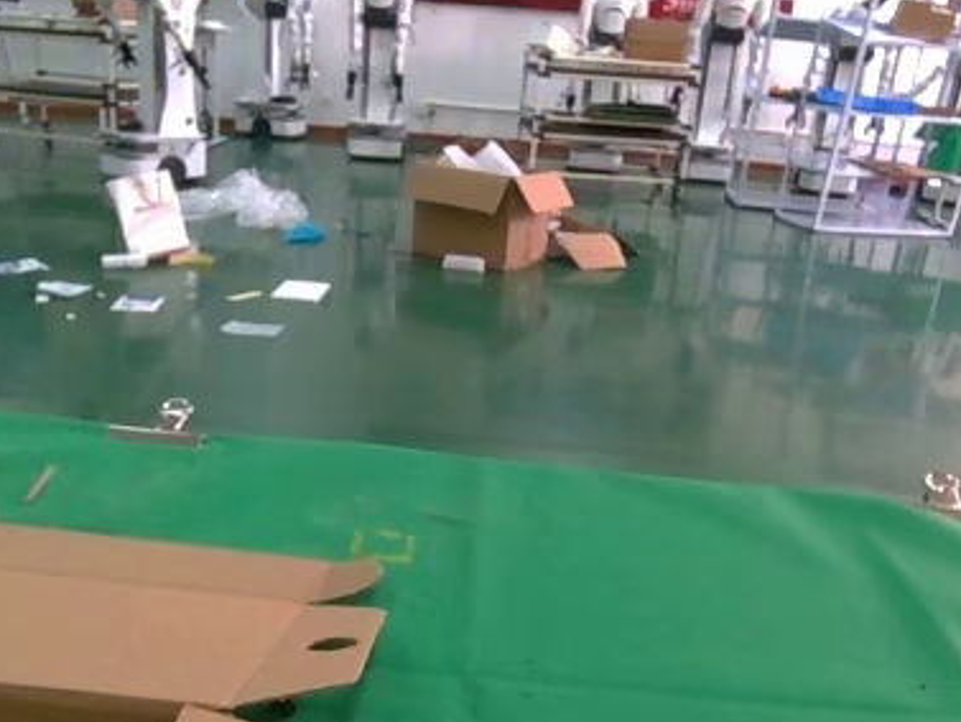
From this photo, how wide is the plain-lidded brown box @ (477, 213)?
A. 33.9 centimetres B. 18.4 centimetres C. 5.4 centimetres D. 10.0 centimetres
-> A
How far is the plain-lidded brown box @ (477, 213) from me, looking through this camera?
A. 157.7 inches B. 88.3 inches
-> A
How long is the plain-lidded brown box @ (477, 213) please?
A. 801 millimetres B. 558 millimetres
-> B
